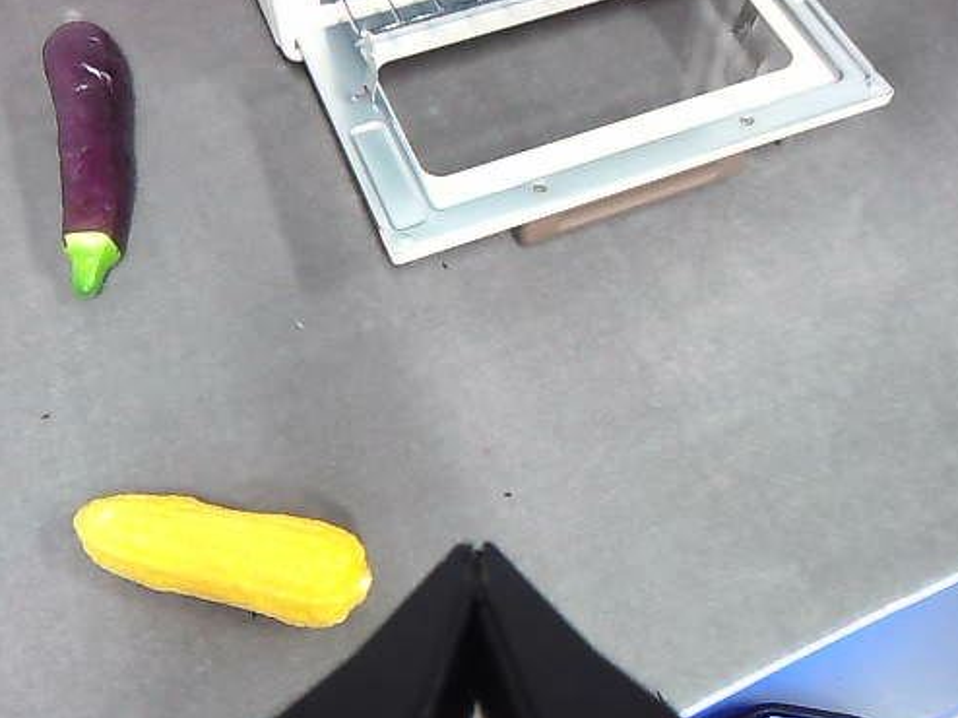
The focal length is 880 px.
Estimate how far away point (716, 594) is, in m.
0.419
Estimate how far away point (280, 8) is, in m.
0.482
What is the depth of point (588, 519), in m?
0.432
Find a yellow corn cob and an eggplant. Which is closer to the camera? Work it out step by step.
Yellow corn cob: at (225, 557), depth ≈ 37.8 cm
Eggplant: at (92, 140), depth ≈ 47.8 cm
Comparison: 37.8 < 47.8
Answer: yellow corn cob
